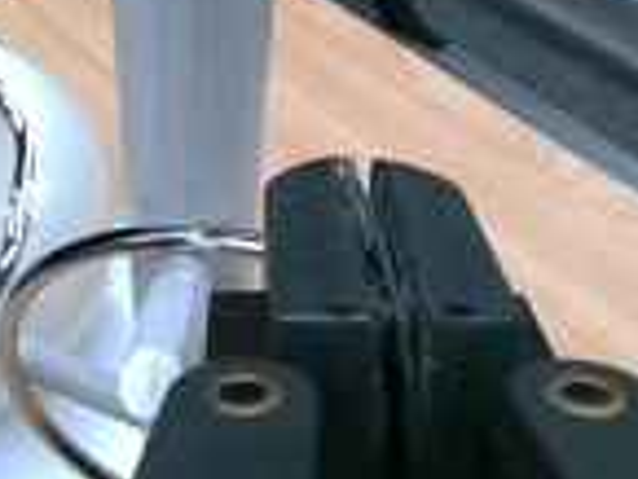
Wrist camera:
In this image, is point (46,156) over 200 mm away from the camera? yep
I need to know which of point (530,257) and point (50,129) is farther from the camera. point (530,257)
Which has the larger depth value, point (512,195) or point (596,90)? point (596,90)
